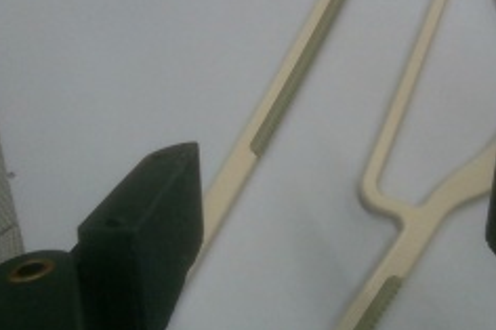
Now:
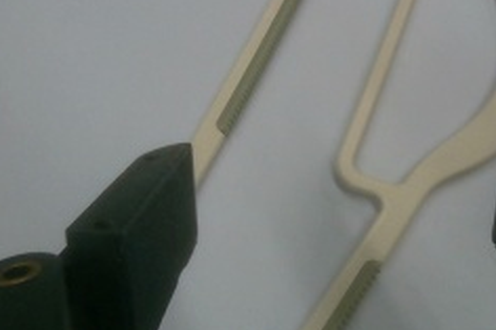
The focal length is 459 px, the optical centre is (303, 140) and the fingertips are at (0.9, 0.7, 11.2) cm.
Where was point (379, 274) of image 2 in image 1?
[400, 289]
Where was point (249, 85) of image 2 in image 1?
[280, 110]
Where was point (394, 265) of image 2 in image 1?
[414, 281]
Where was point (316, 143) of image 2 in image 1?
[342, 166]
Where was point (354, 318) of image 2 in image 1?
[377, 329]
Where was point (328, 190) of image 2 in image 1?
[353, 210]
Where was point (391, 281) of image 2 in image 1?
[411, 296]
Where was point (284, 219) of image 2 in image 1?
[312, 236]
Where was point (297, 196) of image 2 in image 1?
[324, 215]
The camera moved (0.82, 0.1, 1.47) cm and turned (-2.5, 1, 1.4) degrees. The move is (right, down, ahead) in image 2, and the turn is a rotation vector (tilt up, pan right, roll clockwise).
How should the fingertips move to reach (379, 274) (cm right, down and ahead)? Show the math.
Same point in image 1: (400, 289)
Lens distortion: small
With the camera's turn undone = (400, 289) rotated by (2.5, -1, -1.4) degrees = (394, 264)
Shift in x = 394 − 379 = 15 px
Pixels from centre = 394 − 303 = 91 px
Depth = (focal length × move right − pixels from centre × move ahead) ÷ shift = (459 × 0.82 − 91 × 1.47) ÷ 15 = (376.38 − 133.77) ÷ 15 = 242.61 ÷ 15 = 16.2 cm
Right of the camera = (x − centre x) × depth ÷ focal length = (379 − 303) × 16.2 ÷ 459 = 2.7 cm
Down from the camera = (y − centre y) × depth ÷ focal length = (274 − 140) × 16.2 ÷ 459 = 4.7 cm
From the fingertips = (right, down, depth) − fingertips = (2.7, 4.7, 16.2) − (0.9, 0.7, 11.2) = (1.8, 4.0, 5.0) cm
Between the fingers? no
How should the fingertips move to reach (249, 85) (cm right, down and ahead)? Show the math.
Same point in image 1: (280, 110)
Lens distortion: small
With the camera's turn undone = (280, 110) rotated by (2.5, -1, -1.4) degrees = (271, 90)
Shift in x = 271 − 249 = 22 px
Pixels from centre = 271 − 303 = -32 px
Depth = (focal length × move right − pixels from centre × move ahead) ÷ shift = (459 × 0.82 − (-32) × 1.47) ÷ 22 = (376.38 − (-47.04)) ÷ 22 = 423.42 ÷ 22 = 19.2 cm
Right of the camera = (x − centre x) × depth ÷ focal length = (249 − 303) × 19.2 ÷ 459 = -2.3 cm
Down from the camera = (y − centre y) × depth ÷ focal length = (85 − 140) × 19.2 ÷ 459 = -2.3 cm
From the fingertips = (right, down, depth) − fingertips = (-2.3, -2.3, 19.2) − (0.9, 0.7, 11.2) = (-3.2, -3.0, 8.0) cm
Between the fingers? no
